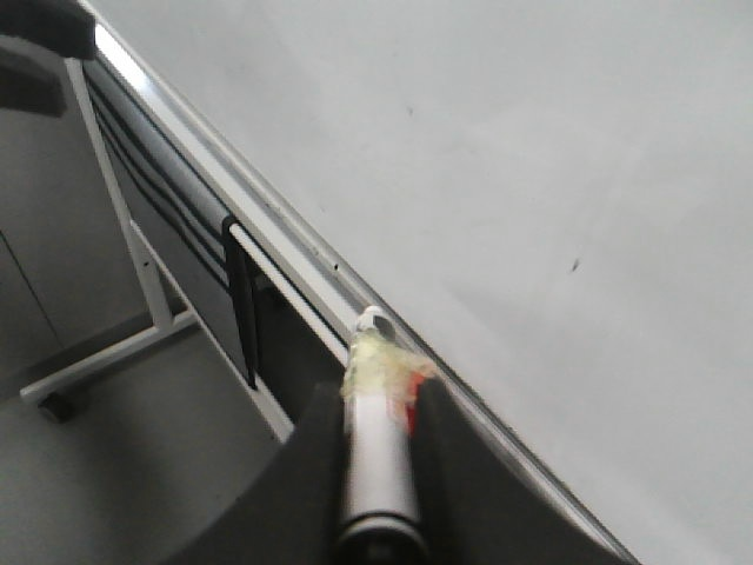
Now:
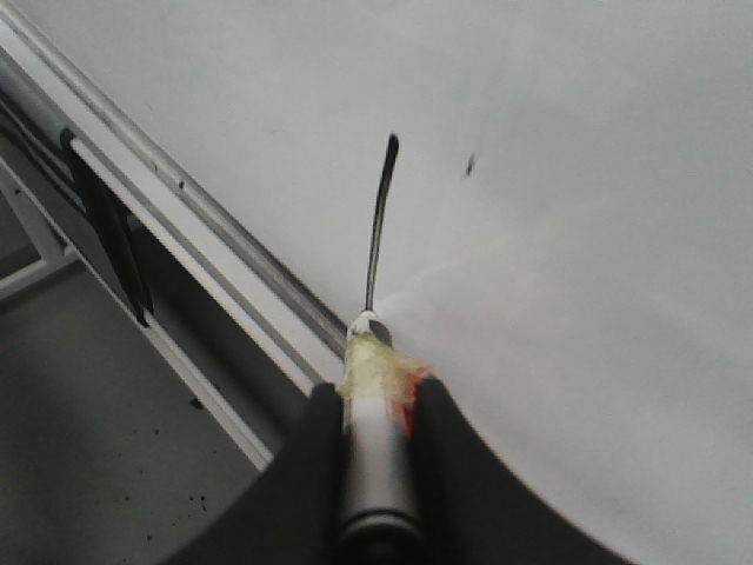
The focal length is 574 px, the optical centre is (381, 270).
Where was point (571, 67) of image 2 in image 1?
[644, 212]
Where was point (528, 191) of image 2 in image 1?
[616, 283]
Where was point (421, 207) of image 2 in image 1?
[537, 291]
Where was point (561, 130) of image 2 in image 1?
[638, 246]
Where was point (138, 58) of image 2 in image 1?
[322, 176]
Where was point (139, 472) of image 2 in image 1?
hidden
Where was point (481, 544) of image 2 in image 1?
on the gripper
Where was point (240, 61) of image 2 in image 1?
[410, 187]
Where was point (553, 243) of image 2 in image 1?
[632, 318]
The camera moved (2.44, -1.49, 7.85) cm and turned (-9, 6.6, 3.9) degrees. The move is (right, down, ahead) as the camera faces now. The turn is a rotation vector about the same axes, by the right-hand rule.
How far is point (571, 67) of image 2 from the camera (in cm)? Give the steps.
Same point in image 1: (644, 212)
Lens distortion: small
Without the rotation = (644, 212) rotated by (9, -6.6, -3.9) degrees = (567, 108)
Disparity in y = 108 - 67 = 41 px
Pixels from centre = 108 - 270 = -162 px
Depth = (focal length * move down - pixels from centre * move ahead) / disparity = (574 * (-1.49) - (-162) * 7.85) / 41 = (-855.26 - (-1271.7)) / 41 = 416.44 / 41 = 10.2 cm
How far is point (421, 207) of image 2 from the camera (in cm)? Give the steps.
Same point in image 1: (537, 291)
Lens distortion: small
Without the rotation = (537, 291) rotated by (9, -6.6, -3.9) degrees = (467, 193)
Disparity in x = 467 - 421 = 46 px
Pixels from centre = 467 - 381 = 86 px
Depth = (focal length * move right - pixels from centre * move ahead) / disparity = (574 * 2.44 - 86 * 7.85) / 46 = (1400.56 - 675.1) / 46 = 725.46 / 46 = 15.8 cm
